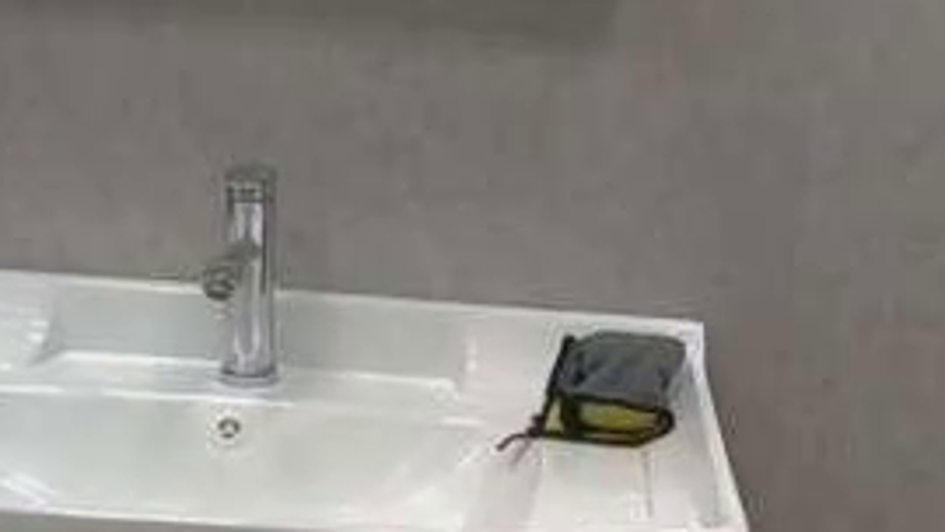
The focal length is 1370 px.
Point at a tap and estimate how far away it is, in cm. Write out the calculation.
Position in the image: (243, 274)
Edge pixels: (238, 166), (242, 386)
Apparent size = √((242 - 238)² + (386 - 166)²) = 220 px
Physical size ≈ 19.9 cm
Distance = focal length × physical size / apparent size = 1370 × 19.9 / 220 = 123.9 cm
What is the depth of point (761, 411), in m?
1.313
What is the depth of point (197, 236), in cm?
126.0
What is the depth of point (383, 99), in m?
1.235
